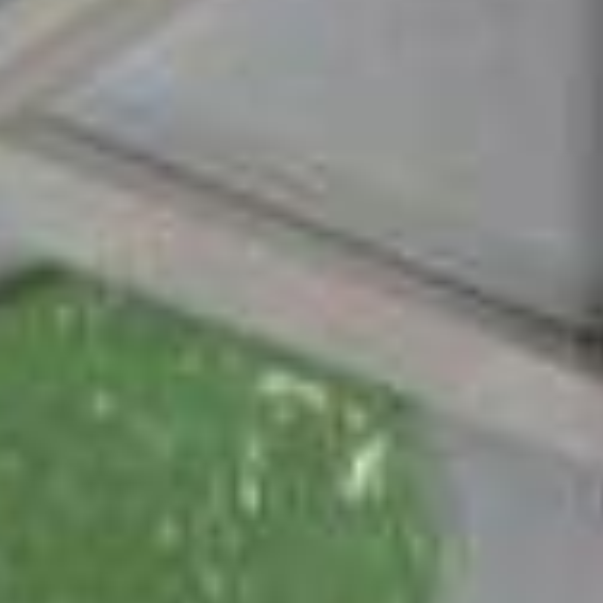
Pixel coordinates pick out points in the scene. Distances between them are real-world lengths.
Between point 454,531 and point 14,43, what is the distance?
0.267 feet

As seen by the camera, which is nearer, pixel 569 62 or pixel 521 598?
pixel 569 62

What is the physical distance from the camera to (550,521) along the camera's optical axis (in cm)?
17.3

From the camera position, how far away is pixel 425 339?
0.151 metres

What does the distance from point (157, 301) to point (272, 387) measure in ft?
0.052

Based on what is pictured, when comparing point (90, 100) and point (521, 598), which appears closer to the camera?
point (90, 100)

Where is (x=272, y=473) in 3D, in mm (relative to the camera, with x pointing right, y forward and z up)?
(-3, 162, -19)

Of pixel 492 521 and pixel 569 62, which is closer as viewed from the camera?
pixel 569 62

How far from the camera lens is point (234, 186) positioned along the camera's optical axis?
15.1cm

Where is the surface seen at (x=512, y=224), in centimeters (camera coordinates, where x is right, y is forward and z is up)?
(2.2, 15.1, 0.8)

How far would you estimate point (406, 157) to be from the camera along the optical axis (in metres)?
0.148

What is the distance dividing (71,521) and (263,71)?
0.182ft

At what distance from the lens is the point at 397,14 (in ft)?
0.460

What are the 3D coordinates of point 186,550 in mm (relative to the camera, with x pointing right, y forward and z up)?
(-13, 165, -28)

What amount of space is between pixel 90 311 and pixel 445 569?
0.182ft

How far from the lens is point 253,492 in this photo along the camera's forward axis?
6.43 inches

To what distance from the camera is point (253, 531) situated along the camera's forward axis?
0.165 m

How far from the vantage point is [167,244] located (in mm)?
146

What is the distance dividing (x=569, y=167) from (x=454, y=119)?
1.3cm

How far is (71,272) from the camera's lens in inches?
6.12
